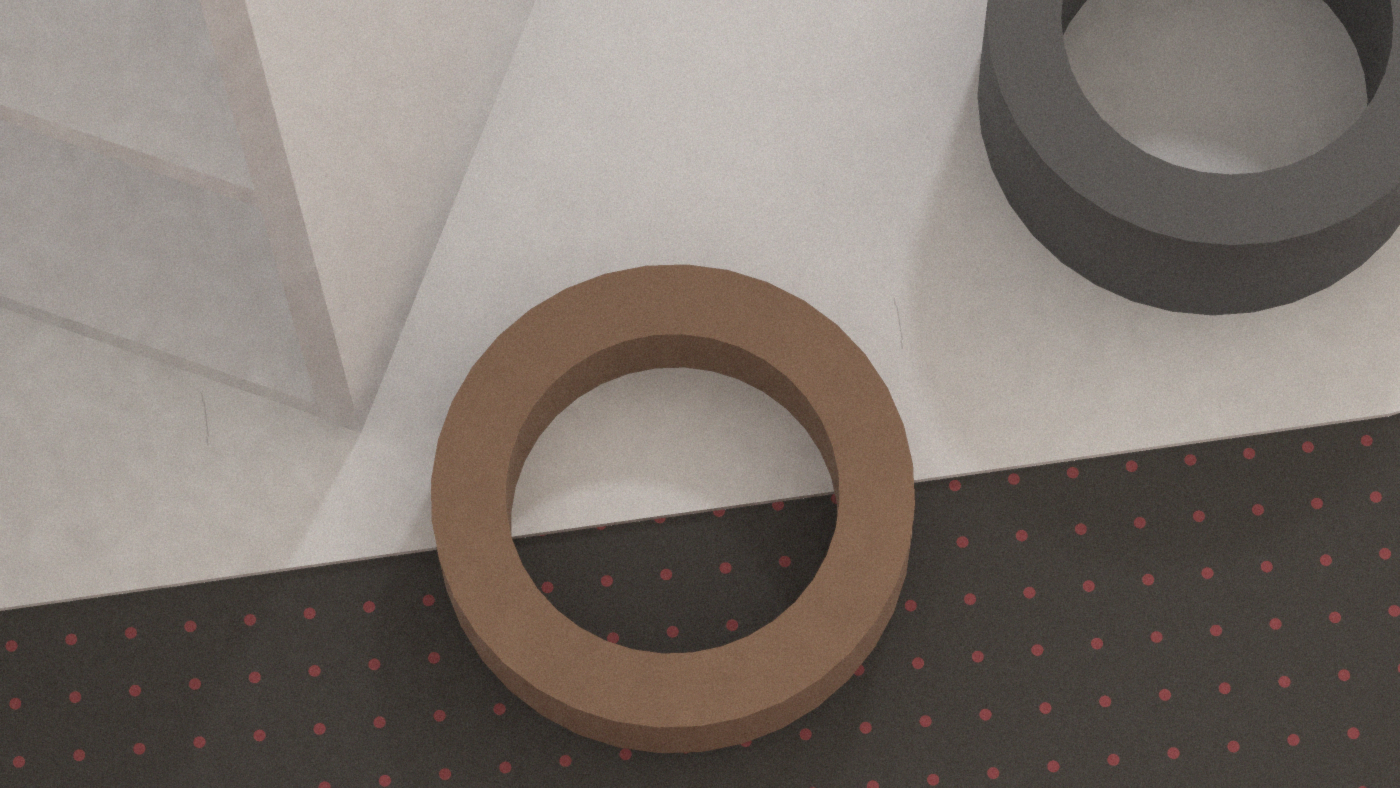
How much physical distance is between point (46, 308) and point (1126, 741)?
0.271 m

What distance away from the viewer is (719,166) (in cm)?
110.7

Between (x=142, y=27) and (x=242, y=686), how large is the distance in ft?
0.597

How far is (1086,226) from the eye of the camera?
1.067 m

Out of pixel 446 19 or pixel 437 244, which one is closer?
pixel 446 19

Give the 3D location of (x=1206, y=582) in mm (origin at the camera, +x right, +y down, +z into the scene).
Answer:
(117, 44, 1075)

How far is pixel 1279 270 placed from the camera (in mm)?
1068

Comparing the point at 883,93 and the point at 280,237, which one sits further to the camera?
the point at 883,93

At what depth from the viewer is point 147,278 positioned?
108.9 centimetres

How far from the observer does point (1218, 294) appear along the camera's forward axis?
107.9cm

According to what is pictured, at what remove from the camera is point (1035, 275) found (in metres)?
1.097

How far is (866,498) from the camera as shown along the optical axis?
3.461 ft

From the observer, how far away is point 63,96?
95.3 cm

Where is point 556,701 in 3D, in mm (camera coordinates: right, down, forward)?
(-32, 69, 1044)

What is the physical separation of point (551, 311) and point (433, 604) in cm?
7.3

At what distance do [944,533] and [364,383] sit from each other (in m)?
0.139

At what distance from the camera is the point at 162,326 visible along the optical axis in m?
1.085

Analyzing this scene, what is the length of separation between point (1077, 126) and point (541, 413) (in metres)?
0.140

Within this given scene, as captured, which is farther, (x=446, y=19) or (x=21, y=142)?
(x=21, y=142)

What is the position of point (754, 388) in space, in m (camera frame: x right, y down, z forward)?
(0.013, -0.001, 1.089)

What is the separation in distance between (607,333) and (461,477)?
0.048m
